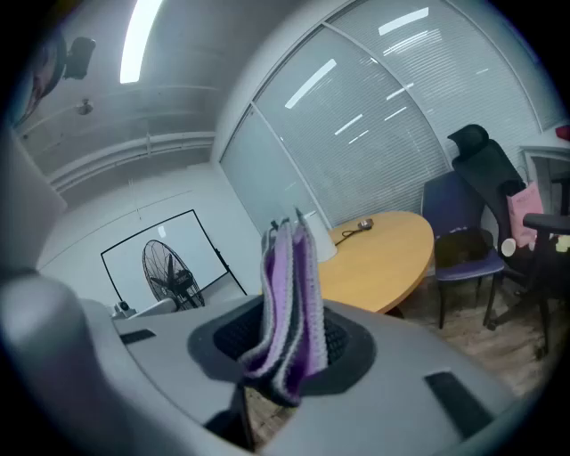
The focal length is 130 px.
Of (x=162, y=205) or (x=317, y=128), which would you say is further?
(x=162, y=205)

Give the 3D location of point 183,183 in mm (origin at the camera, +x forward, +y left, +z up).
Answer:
(1712, 1549, 656)

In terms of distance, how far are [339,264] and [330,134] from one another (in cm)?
98.1

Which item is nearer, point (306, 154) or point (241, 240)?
point (306, 154)

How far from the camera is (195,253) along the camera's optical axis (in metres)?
1.389

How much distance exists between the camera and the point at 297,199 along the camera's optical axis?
1.398 meters

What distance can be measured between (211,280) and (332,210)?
5.038 feet

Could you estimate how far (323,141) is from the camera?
0.982 metres

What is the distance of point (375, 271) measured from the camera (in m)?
0.406

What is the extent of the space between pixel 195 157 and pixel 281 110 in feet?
5.679

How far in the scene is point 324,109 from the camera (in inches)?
33.55

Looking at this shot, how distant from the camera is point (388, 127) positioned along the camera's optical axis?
0.664 metres

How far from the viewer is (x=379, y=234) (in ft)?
1.997

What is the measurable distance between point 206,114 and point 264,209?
1759 mm

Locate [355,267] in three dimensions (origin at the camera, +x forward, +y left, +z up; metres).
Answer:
(0.494, -0.282, -0.164)

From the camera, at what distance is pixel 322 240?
677 millimetres

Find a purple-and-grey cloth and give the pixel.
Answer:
(290, 304)

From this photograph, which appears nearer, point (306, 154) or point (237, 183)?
point (306, 154)
